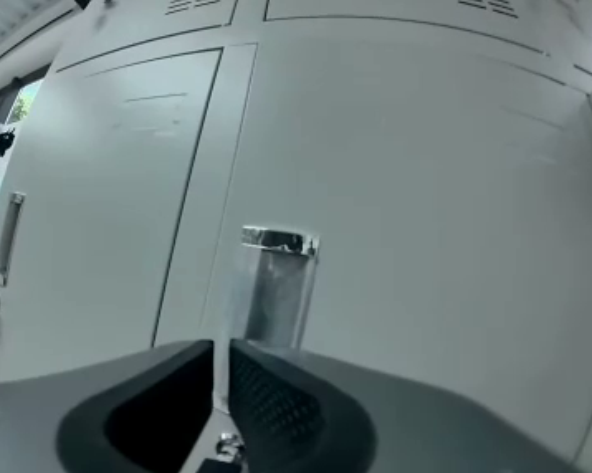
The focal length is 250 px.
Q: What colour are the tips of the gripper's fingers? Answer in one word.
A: Black
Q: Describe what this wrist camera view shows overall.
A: A gripper with two dark-tipped fingers is in front of pale, flat cabinet-like doors. An upright handle with a shiny metal end is just beyond the fingers, and another handle is at the left side. Slotted vents appear along the top, and a bit of greenery shows through an opening at the upper left.
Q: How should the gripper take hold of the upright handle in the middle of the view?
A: Place one finger on each side of the upright bar and close gently around it.
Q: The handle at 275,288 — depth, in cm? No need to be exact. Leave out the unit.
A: 14
